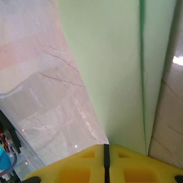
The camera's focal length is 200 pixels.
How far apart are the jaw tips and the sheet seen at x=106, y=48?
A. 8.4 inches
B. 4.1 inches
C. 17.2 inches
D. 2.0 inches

D. 2.0 inches

